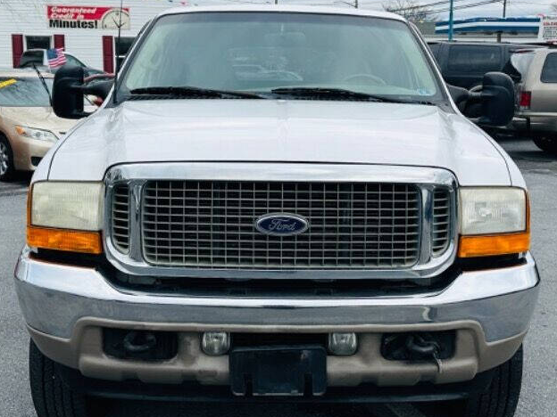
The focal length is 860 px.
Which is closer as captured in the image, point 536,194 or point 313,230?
point 313,230

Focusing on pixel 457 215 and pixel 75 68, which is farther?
pixel 75 68

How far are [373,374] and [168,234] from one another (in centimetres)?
84

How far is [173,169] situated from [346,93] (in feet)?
4.59

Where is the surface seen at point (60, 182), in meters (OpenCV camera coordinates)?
(-0.78, -0.10, 3.09)

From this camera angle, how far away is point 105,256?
3.02 meters

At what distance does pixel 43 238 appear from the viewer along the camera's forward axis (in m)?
3.09

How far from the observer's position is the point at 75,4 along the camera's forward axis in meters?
31.7

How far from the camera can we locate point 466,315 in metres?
2.95

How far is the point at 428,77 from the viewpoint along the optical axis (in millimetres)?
4431

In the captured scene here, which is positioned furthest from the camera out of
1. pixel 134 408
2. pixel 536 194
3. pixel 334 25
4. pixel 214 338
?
pixel 536 194

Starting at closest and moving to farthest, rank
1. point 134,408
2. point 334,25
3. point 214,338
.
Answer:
1. point 214,338
2. point 134,408
3. point 334,25

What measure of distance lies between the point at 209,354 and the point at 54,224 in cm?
72

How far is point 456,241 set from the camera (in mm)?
3043

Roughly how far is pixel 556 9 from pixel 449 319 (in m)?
77.3

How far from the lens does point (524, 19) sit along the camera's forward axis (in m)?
42.6

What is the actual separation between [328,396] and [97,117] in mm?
1697

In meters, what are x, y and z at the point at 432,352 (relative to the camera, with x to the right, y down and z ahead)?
(0.53, 0.49, 2.99)

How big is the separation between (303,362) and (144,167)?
854mm

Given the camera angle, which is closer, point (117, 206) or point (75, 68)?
point (117, 206)

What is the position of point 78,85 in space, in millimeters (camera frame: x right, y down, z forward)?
(-1154, -717, 4955)

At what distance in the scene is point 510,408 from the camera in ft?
11.6

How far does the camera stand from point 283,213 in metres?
2.96
